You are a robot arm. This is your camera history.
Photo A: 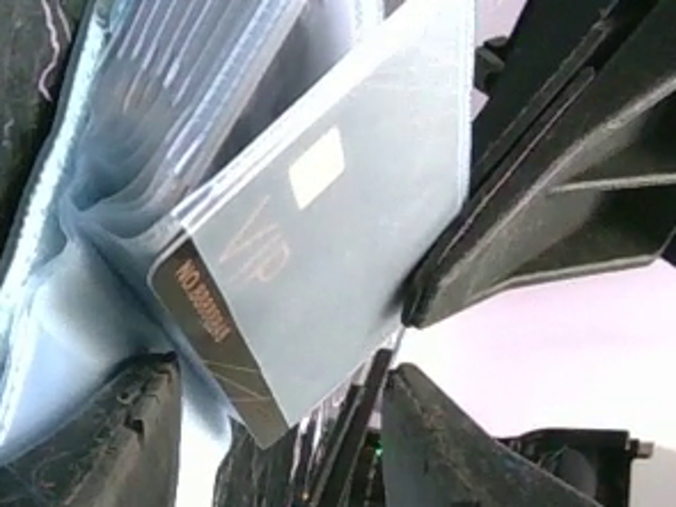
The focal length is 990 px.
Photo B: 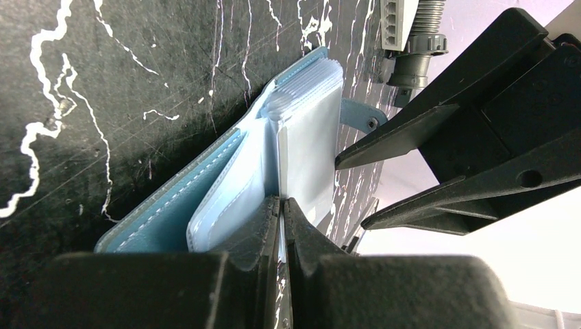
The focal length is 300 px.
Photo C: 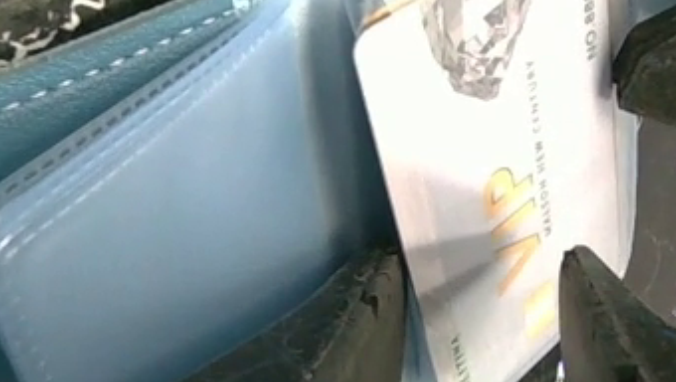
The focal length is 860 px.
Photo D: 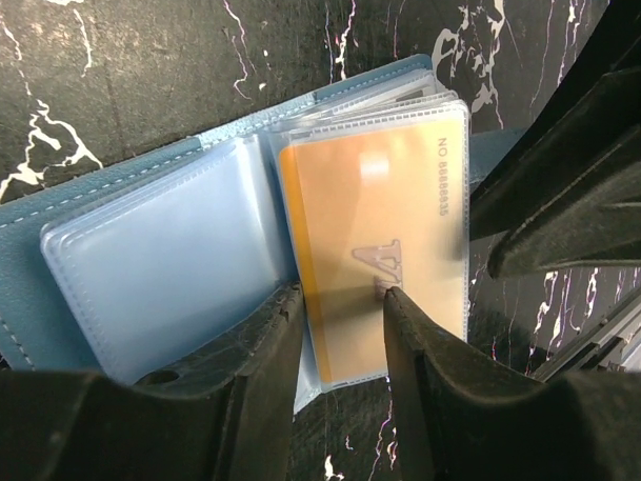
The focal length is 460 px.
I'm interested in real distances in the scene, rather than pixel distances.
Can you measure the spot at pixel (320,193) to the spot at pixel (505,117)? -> approx. 0.146 m
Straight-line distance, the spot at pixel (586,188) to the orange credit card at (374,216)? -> approx. 0.060 m
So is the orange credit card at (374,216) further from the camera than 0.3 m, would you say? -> no
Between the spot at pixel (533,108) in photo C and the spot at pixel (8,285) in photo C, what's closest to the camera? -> the spot at pixel (8,285) in photo C
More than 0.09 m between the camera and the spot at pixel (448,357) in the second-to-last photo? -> yes
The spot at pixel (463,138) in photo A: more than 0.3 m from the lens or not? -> no
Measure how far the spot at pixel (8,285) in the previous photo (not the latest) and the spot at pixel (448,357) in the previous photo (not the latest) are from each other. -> approx. 0.082 m
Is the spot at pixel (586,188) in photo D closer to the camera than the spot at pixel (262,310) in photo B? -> no
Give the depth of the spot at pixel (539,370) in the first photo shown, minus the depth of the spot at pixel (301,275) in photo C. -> 0.663 m
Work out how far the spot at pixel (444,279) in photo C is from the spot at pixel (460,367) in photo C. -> approx. 0.021 m
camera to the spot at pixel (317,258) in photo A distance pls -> approx. 0.145 m
